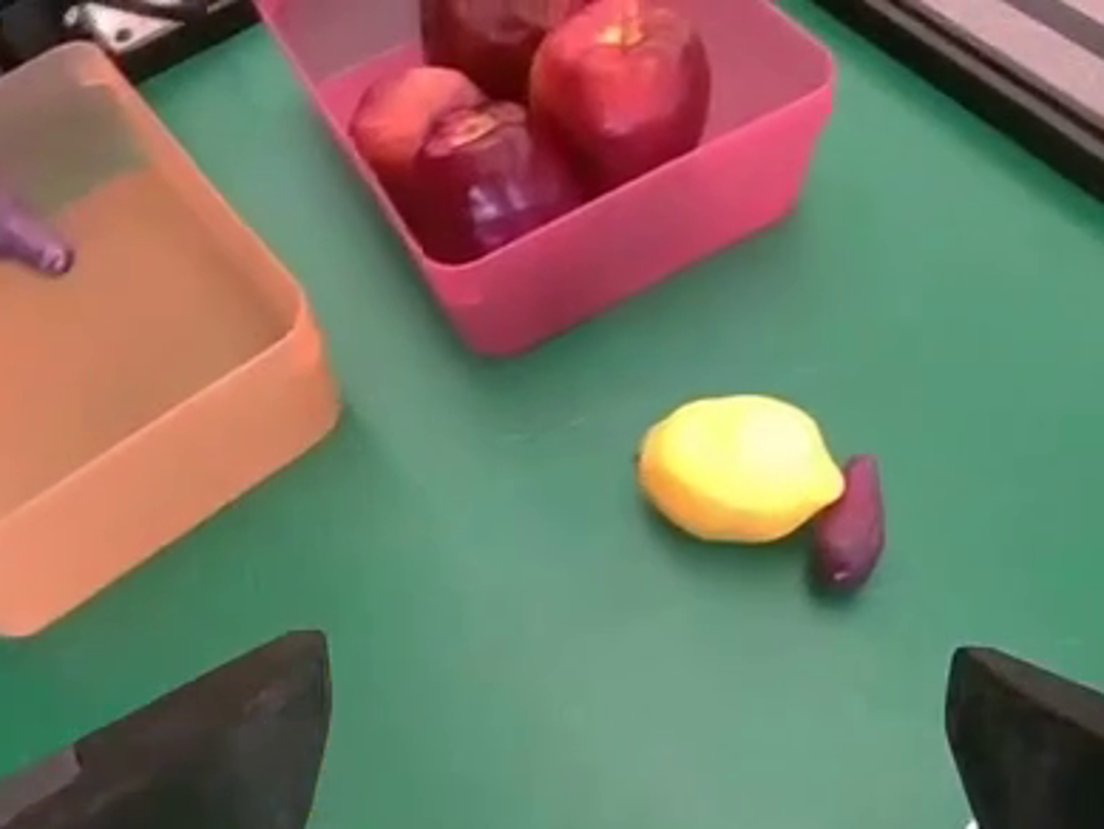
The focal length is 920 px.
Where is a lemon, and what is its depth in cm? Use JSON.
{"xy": [739, 469], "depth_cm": 31.3}
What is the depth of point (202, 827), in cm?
7.6
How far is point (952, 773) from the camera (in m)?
0.30
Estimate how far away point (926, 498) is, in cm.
34.4
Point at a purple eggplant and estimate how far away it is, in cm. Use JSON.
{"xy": [852, 523], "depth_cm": 31.7}
